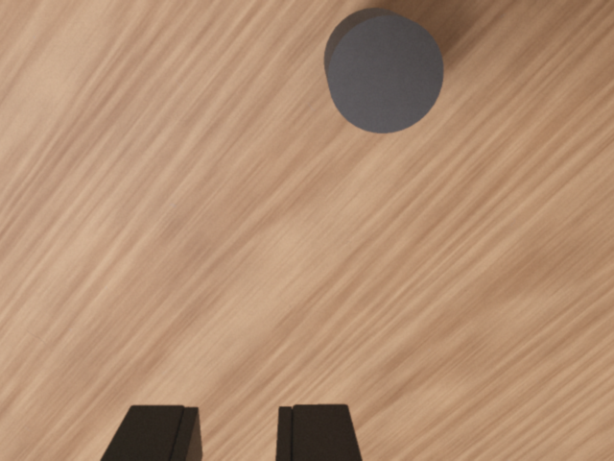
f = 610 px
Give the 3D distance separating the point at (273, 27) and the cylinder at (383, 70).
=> Approximately 0.053 m.
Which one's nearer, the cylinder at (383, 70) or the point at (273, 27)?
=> The cylinder at (383, 70).
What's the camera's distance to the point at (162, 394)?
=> Approximately 0.288 m.
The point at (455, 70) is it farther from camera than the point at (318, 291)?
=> No.
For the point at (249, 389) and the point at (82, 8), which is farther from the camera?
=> The point at (249, 389).
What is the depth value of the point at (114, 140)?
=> Approximately 0.239 m.
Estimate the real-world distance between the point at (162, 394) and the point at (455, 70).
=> Approximately 0.194 m.
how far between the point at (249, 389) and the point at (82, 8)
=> Approximately 0.178 m.
